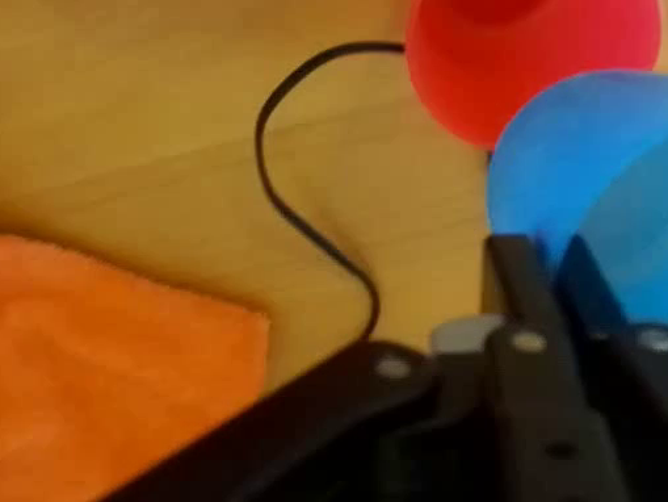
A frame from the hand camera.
**How far off is point (183, 103) from whoever took this picture?**
0.386 m

**Locate the red-pink cup and estimate the distance from the camera (m).**
(532, 21), 0.357 m

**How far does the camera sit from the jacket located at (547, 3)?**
The camera can't see the jacket from here.

**Please tell me the depth of point (641, 220) as seen from the camera.**
0.230 m

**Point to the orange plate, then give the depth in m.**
I don't see an orange plate.

